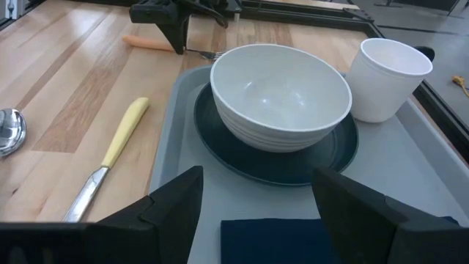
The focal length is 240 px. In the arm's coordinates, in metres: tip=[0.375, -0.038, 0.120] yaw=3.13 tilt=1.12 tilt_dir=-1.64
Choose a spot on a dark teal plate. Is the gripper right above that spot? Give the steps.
Dark teal plate: at (282, 169)
Where the gripper would land: (227, 257)
Error right in the image ≈ 0.054 m
Error up in the image ≈ 0.085 m
Image right, in the arm's axes = (cos(yaw), sin(yaw)) = (cos(3.13), sin(3.13)) = (-1.000, 0.012)
Image up, in the arm's axes = (-sin(yaw), cos(yaw)) = (-0.012, -1.000)
Move = error right * image right + error up * image up = 0.054 * (-1.000, 0.012) + 0.085 * (-0.012, -1.000) = (-0.055, -0.084) m
Goal = tip + move = (0.375, -0.038) + (-0.055, -0.084) = (0.320, -0.122) m
Length of the move = sqrt((-0.055)^2 + (-0.084)^2) = 0.100 m
Lined up (within 0.02 m)? 0.100 >= 0.02, so no
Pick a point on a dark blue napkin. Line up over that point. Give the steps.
Dark blue napkin: at (261, 241)
Where the gripper would land: (227, 257)
Error right in the image ≈ 0.028 m
Error up in the image ≈ 0.012 m
Image right, in the arm's axes = (cos(yaw), sin(yaw)) = (cos(3.13), sin(3.13)) = (-1.000, 0.012)
Image up, in the arm's axes = (-sin(yaw), cos(yaw)) = (-0.012, -1.000)
Move = error right * image right + error up * image up = 0.028 * (-1.000, 0.012) + 0.012 * (-0.012, -1.000) = (-0.028, -0.012) m
Goal = tip + move = (0.375, -0.038) + (-0.028, -0.012) = (0.347, -0.050) m
Length of the move = sqrt((-0.028)^2 + (-0.012)^2) = 0.030 m
Lined up before the move (within 0.02 m)? 0.030 >= 0.02, so no
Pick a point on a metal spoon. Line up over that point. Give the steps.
Metal spoon: at (12, 118)
Where the gripper would land: (227, 257)
Error right in the image ≈ -0.244 m
Error up in the image ≈ 0.128 m
Image right, in the arm's axes = (cos(yaw), sin(yaw)) = (cos(3.13), sin(3.13)) = (-1.000, 0.012)
Image up, in the arm's axes = (-sin(yaw), cos(yaw)) = (-0.012, -1.000)
Move = error right * image right + error up * image up = -0.244 * (-1.000, 0.012) + 0.128 * (-0.012, -1.000) = (0.242, -0.131) m
Goal = tip + move = (0.375, -0.038) + (0.242, -0.131) = (0.617, -0.169) m
Length of the move = sqrt(0.242^2 + (-0.131)^2) = 0.275 m
Lined up before the move (within 0.02 m)? 0.275 >= 0.02, so no
